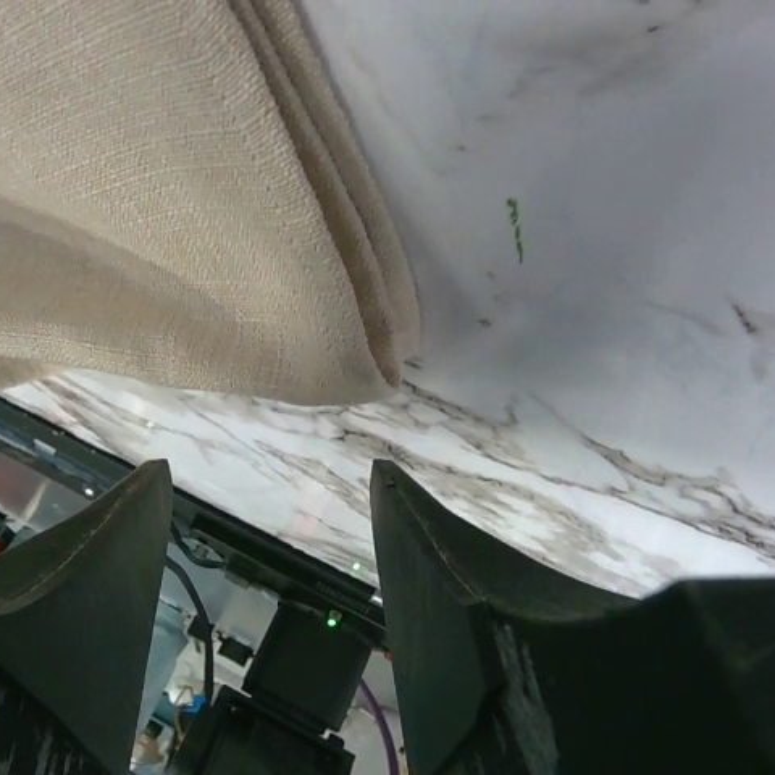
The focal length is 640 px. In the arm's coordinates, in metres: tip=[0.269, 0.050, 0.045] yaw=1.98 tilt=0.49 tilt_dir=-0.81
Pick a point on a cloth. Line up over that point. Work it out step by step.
Cloth: at (26, 189)
Going straight down, the gripper lands at: (329, 364)
Error right in the image ≈ -0.073 m
Error up in the image ≈ 0.038 m
Image right, in the arm's axes = (cos(yaw), sin(yaw)) = (cos(1.98), sin(1.98)) = (-0.398, 0.917)
Image up, in the arm's axes = (-sin(yaw), cos(yaw)) = (-0.917, -0.398)
Move = error right × image right + error up × image up = -0.073 × (-0.398, 0.917) + 0.038 × (-0.917, -0.398) = (-0.006, -0.082) m
Goal = tip + move = (0.269, 0.050) + (-0.006, -0.082) = (0.263, -0.032) m
Distance to move = √((-0.006)² + (-0.082)²) = 0.082 m
Lined up before moving (within 0.02 m)? 0.082 ≥ 0.02, so no
